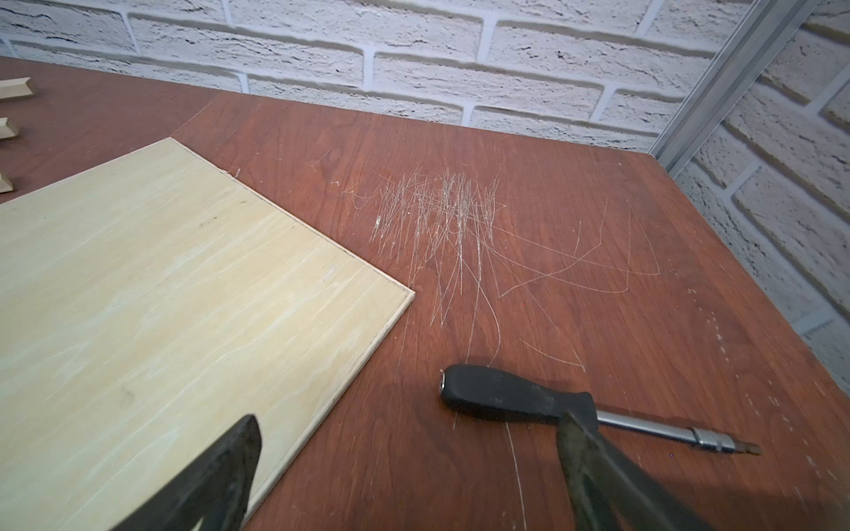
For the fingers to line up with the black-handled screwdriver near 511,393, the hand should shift 2 inches to the right.
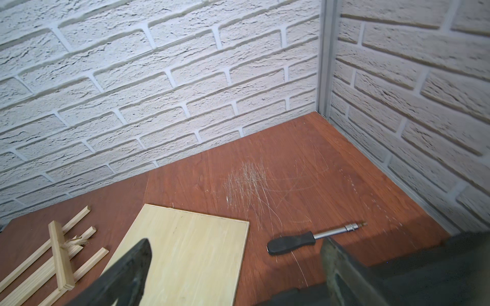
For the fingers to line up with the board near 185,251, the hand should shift 4 inches to the left.
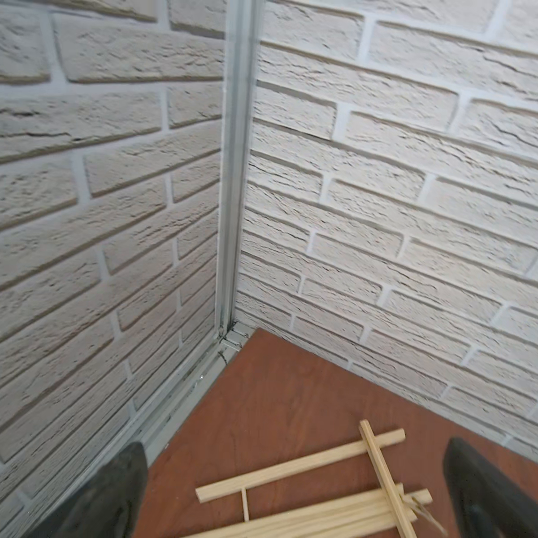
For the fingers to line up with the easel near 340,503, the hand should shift 2 inches to the right.
